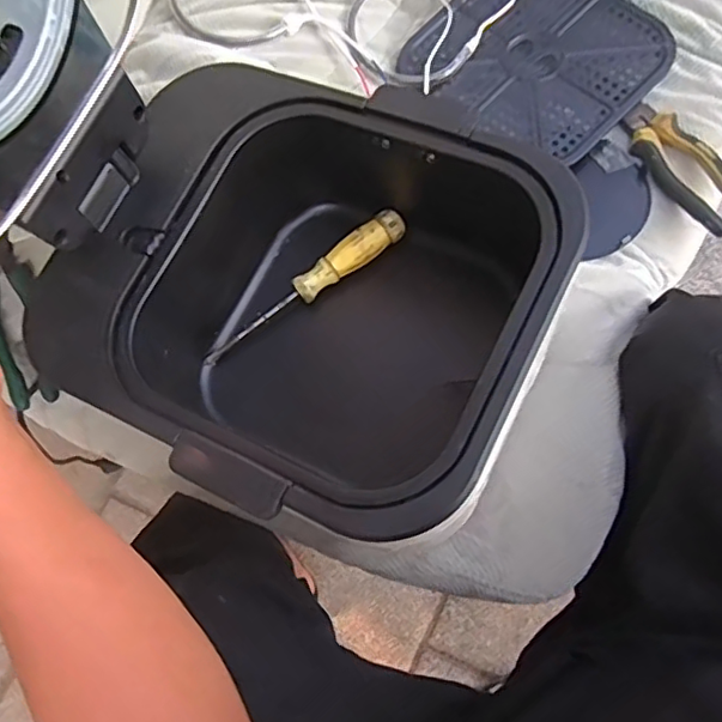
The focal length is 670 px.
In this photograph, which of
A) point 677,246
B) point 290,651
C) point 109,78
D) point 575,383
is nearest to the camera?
point 109,78

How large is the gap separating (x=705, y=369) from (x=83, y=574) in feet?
1.407

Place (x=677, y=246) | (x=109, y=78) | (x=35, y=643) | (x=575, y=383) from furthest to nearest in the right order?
(x=677, y=246)
(x=575, y=383)
(x=109, y=78)
(x=35, y=643)

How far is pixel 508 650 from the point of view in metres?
0.910

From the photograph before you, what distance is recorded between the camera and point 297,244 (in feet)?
1.892

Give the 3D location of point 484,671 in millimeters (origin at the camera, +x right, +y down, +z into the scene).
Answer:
(169, 426, 907)

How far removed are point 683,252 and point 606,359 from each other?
0.600ft

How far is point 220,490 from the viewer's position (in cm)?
39.9

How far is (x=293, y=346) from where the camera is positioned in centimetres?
56.3

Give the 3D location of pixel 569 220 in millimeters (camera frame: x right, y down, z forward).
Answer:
(127, -85, 422)

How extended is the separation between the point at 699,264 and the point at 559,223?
0.712 metres

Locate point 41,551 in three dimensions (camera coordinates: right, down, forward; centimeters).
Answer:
(-15.8, 9.4, 32.1)

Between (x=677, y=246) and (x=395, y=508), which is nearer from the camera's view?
(x=395, y=508)

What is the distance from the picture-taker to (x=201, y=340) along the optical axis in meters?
0.557

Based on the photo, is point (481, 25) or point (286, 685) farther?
point (481, 25)

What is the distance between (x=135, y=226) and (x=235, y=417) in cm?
16.5

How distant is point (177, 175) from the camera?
0.488 metres

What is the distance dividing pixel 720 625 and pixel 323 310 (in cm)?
38.2

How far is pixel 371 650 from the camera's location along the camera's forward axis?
35.86 inches

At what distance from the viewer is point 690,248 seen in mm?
662

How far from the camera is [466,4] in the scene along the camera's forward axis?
0.711 meters

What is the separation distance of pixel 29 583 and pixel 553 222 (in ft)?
1.173

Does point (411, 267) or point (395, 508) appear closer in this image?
point (395, 508)
